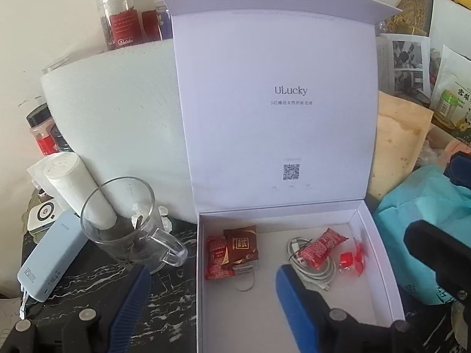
If a robot asked for the item further left, in the camera's view, chose wrongly, which did it take, the red snack packet seen at (315, 253) or the light blue power bank? Answer: the red snack packet
If I tell someone standing where the camera is to look right of the light blue power bank to find the red snack packet seen at (315, 253), is that correct advice? Answer: yes
